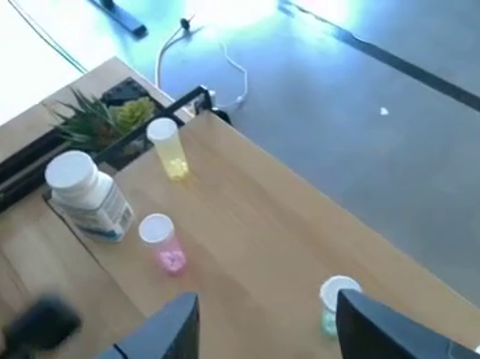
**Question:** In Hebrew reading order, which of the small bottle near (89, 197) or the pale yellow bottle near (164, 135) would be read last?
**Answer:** The small bottle.

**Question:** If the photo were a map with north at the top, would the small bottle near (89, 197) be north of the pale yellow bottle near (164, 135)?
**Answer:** No.

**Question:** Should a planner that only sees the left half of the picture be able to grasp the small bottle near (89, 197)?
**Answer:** Yes.

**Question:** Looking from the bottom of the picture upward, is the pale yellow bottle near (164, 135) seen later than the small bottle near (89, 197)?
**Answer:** Yes.

